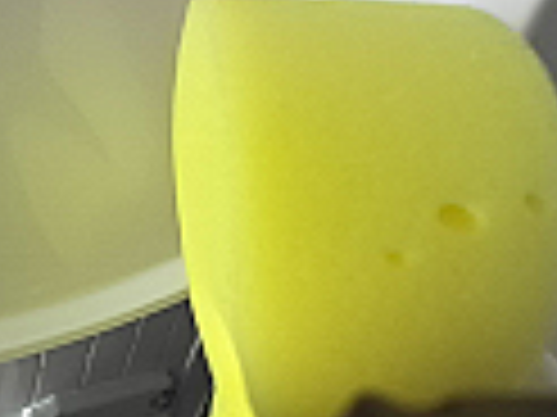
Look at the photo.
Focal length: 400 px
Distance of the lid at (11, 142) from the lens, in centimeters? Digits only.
15.4
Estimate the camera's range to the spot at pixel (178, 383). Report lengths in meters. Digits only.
0.835
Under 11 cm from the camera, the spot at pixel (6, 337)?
no
